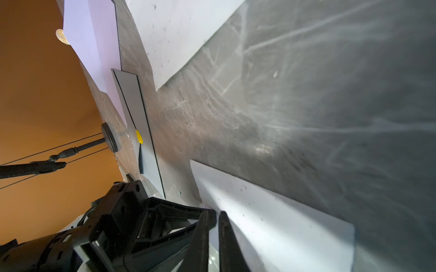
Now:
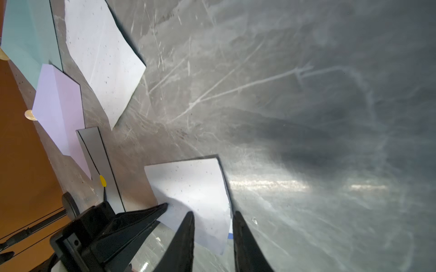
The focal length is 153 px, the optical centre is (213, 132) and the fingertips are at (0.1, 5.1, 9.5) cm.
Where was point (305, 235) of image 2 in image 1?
out of view
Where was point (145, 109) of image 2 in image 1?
[224, 81]
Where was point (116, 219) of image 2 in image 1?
[152, 209]
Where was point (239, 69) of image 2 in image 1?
out of view
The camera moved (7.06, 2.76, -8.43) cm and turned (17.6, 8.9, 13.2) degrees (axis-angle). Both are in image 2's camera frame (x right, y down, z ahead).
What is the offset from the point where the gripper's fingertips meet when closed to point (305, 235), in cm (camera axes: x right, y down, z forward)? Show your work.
Match in image 1: out of view, so can't triangulate
Depth: about 11.9 cm
Right of the camera: about 7.2 cm
Down from the camera: about 7.5 cm
Offset = (right, down, depth) - fingertips = (7.2, 7.5, 11.9) - (0.1, 5.1, 9.5) = (7.1, 2.4, 2.4) cm
Between the fingers? no
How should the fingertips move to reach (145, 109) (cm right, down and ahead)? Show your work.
Match in image 1: (224, 81)
Lens distortion: small
Corrected for the turn = (224, 81) rotated by (-17.6, -8.9, -13.2) degrees = (194, 131)
Parallax in x = 194 - 145 = 49 px
Pixels from centre = 194 - 213 = -19 px
Depth = (focal length * move right - pixels from centre * move ahead) / parallax = (153 * 7.06 - (-19) * (-8.43)) / 49 = (1080.18 - 160.17) / 49 = 920.01 / 49 = 18.8 cm
Right of the camera: about -8.4 cm
Down from the camera: about -2.6 cm
Offset = (right, down, depth) - fingertips = (-8.4, -2.6, 18.8) - (0.1, 5.1, 9.5) = (-8.5, -7.7, 9.3) cm
Between the fingers? no
